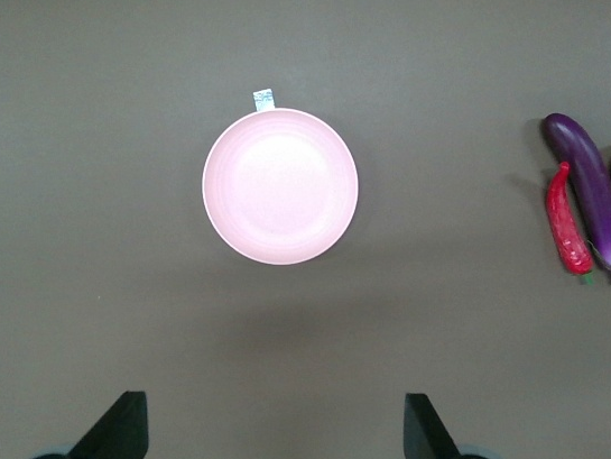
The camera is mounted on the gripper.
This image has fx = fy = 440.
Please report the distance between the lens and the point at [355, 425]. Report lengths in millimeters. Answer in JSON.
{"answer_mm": 629}

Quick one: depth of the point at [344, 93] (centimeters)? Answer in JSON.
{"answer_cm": 56.5}

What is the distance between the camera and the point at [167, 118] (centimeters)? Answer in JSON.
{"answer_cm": 56.8}

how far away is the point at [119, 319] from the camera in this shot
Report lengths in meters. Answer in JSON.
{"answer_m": 0.605}

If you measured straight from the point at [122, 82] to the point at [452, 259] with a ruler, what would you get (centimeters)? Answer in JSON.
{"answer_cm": 49.6}

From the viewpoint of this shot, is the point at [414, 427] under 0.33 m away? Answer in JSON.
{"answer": true}

